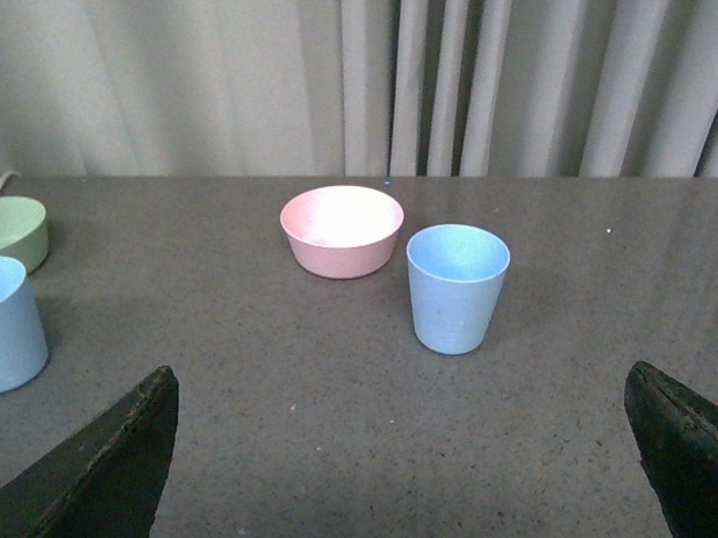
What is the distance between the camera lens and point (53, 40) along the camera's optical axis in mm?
639

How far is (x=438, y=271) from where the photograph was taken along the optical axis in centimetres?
45.3

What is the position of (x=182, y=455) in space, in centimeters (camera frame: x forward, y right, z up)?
(35.9, -11.7, -12.4)

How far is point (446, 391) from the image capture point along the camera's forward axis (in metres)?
0.40

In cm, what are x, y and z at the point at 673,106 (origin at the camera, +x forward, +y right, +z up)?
(65.3, 38.4, 19.8)

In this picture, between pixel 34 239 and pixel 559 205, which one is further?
pixel 559 205

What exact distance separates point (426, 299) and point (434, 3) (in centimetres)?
36.2

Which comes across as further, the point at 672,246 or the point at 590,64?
the point at 590,64

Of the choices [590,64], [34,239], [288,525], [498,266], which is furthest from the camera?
[590,64]

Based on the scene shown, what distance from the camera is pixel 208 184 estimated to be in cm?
72.5

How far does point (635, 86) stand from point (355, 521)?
573 mm

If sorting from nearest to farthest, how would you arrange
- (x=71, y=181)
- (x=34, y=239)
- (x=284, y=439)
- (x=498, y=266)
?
(x=284, y=439), (x=498, y=266), (x=34, y=239), (x=71, y=181)

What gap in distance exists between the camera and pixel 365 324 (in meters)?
0.47

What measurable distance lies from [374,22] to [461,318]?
363mm

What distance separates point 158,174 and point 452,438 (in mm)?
570

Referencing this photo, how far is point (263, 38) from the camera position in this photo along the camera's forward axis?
0.63m

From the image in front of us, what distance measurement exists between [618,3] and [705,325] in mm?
375

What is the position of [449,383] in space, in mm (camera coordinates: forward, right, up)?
(411, 68, -86)

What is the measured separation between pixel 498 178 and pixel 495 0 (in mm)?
232

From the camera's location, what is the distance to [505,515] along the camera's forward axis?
0.32 m

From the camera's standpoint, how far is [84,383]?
0.42m

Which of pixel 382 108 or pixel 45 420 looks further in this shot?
pixel 382 108

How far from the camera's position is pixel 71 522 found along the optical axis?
6.8 centimetres
